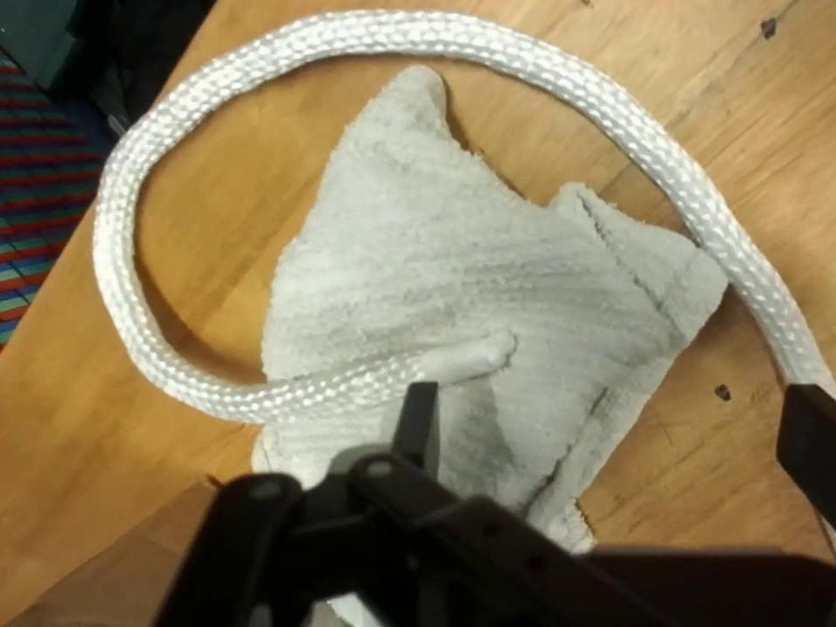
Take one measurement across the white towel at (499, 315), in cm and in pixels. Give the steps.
Real size: about 11.5 cm
Endpoints: (315, 203), (643, 403)
Apparent size = sqrt((643 - 315)^2 + (403 - 203)^2) = 384 px
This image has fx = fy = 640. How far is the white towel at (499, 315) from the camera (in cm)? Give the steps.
Distance from the camera = focal length * real size / apparent size = 640 * 11.5 / 384 = 19.2 cm
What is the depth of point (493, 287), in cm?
18.1
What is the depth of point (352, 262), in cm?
18.5
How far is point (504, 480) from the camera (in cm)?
19.1
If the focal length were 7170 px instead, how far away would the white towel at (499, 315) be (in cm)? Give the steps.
Distance from the camera = focal length * real size / apparent size = 7170 * 11.5 / 384 = 214.7 cm
